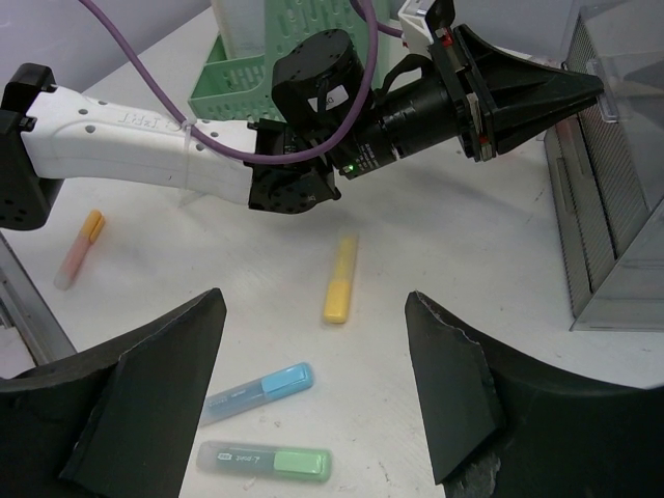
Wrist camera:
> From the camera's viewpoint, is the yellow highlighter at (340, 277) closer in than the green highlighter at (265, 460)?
No.
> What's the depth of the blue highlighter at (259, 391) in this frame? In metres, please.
0.373 m.
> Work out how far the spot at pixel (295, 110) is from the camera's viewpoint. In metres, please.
0.316 m.
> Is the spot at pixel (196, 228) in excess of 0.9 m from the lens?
No.
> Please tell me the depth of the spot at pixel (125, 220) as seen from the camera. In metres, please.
0.562 m.
